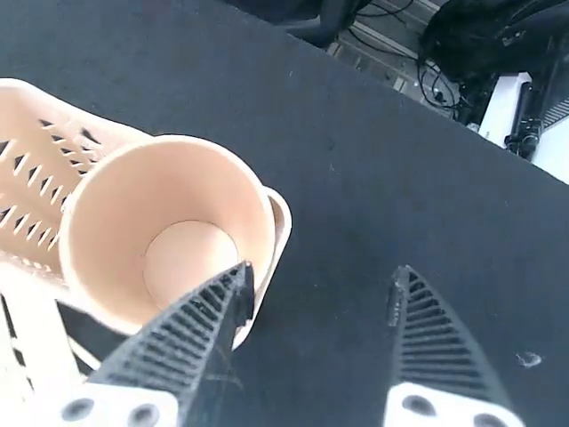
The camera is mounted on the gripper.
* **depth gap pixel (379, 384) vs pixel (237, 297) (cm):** 19.4
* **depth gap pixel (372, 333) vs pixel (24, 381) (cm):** 4.8
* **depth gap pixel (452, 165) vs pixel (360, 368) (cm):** 4.8
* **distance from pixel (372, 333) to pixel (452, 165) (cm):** 16.5
